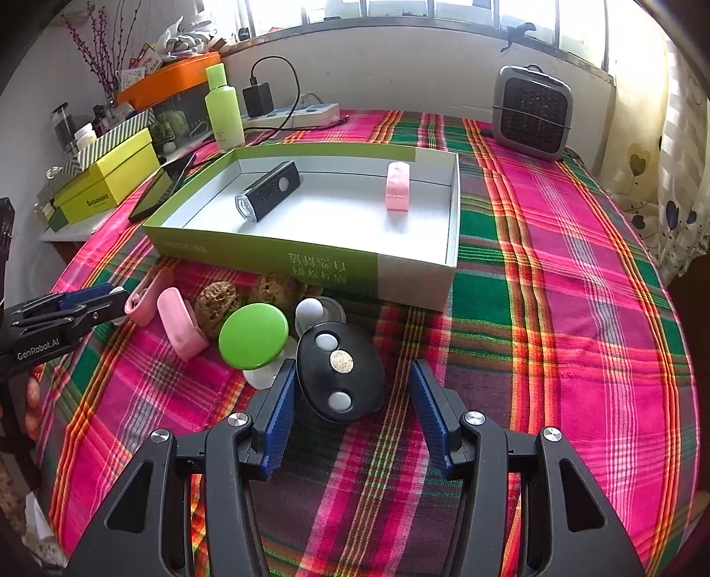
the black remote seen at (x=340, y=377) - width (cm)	4
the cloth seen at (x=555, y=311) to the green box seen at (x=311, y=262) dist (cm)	15
